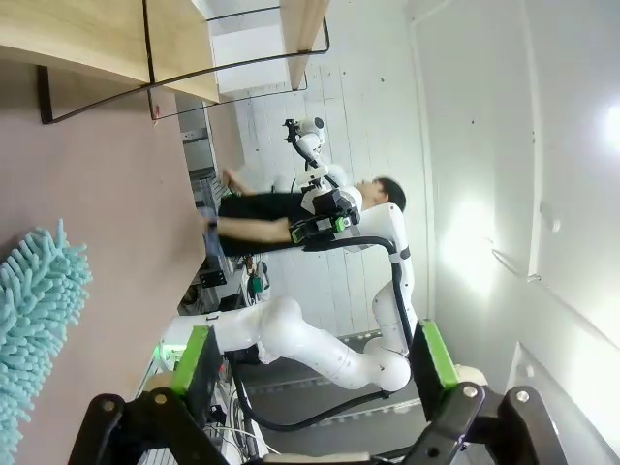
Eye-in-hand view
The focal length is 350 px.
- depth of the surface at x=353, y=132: 351 centimeters
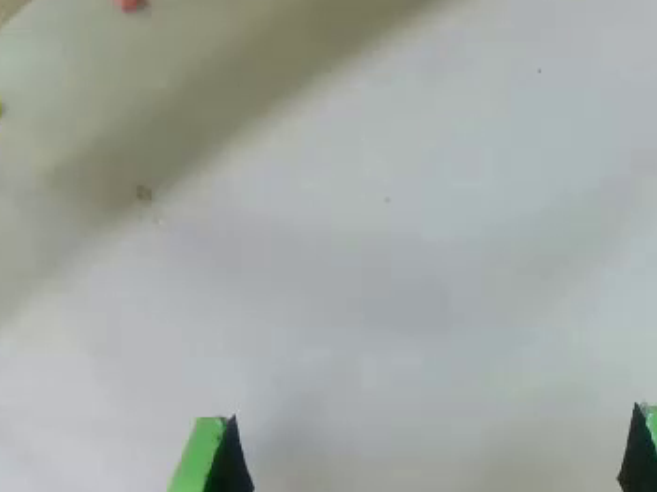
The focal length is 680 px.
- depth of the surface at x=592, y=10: 23 centimeters
